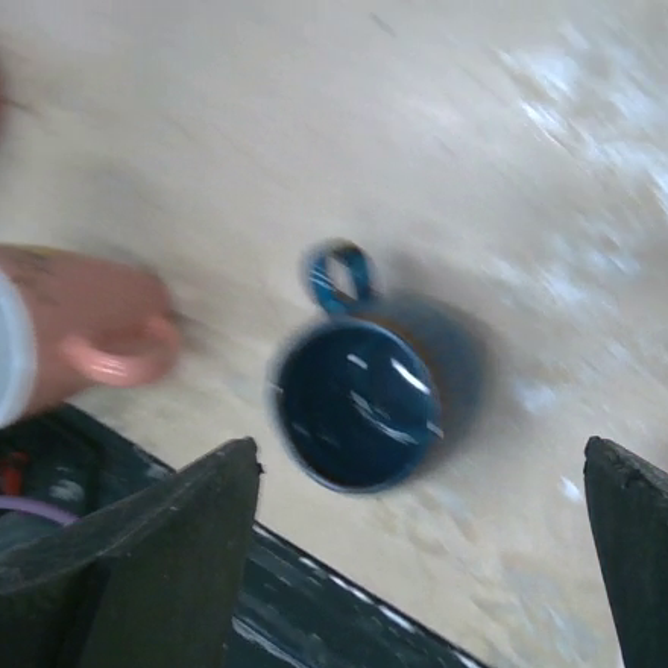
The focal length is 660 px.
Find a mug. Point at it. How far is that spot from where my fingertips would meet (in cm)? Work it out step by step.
Where the fingertips would meet: pixel (416, 490), depth ≈ 14.8 cm
Mug: pixel (26, 322), depth ≈ 27.2 cm
Forward = object depth − fingertip depth = 27.2 − 14.8 = 12.4 cm
Right of the fingertips ≈ -16.4 cm
Down from the fingertips ≈ -4.7 cm
Distance = √(forward² + right² + down²) = √(12.4² + (-16.4)² + (-4.7)²) = 21.1 cm
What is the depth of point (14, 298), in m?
0.271
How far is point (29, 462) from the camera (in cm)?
41.9
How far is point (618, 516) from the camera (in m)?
0.125
